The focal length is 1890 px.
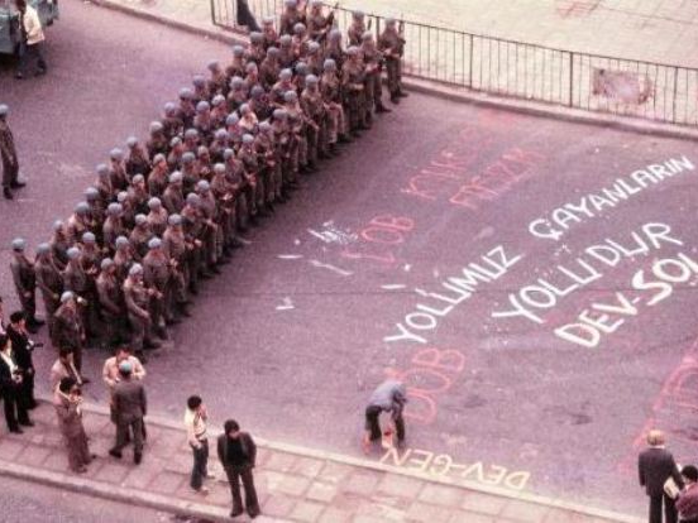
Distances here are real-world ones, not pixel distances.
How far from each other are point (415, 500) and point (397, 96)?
11014 millimetres

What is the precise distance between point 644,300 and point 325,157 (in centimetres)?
641

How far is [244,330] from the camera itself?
25.9 m

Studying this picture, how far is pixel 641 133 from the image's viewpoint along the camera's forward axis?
3042 centimetres

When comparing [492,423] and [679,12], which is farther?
[679,12]

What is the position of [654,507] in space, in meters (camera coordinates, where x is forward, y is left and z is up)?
(21.17, -3.42, -2.76)

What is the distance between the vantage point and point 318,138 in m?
29.7

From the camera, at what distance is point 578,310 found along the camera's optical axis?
85.2 feet

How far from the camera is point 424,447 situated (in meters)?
23.4

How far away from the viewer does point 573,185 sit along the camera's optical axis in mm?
29080

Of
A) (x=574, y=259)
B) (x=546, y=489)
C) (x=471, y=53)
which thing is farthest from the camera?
(x=471, y=53)

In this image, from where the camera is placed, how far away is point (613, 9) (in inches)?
1365

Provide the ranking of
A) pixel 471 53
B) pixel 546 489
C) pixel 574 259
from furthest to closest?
pixel 471 53
pixel 574 259
pixel 546 489

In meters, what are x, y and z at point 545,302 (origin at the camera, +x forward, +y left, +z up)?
(26.16, -2.72, -0.57)

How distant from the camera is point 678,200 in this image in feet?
93.4

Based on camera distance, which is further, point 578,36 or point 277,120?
point 578,36

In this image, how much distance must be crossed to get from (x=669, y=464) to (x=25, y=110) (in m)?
15.0

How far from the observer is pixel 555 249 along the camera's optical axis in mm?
27410

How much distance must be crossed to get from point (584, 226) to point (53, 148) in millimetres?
8857

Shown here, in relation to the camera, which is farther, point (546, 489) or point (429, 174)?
point (429, 174)

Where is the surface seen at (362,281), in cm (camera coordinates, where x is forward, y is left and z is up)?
(2686, -19, -28)

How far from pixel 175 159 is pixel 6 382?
207 inches

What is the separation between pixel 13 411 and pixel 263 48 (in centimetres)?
909
